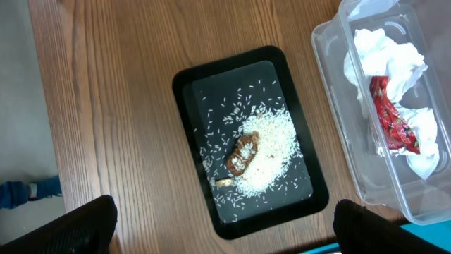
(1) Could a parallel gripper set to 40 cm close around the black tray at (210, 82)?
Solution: Yes.
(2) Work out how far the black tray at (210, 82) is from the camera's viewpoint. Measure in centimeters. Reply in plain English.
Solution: The camera is separated from the black tray at (210, 82) by 39.7 cm.
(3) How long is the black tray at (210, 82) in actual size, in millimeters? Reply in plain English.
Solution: The length of the black tray at (210, 82) is about 287 mm.
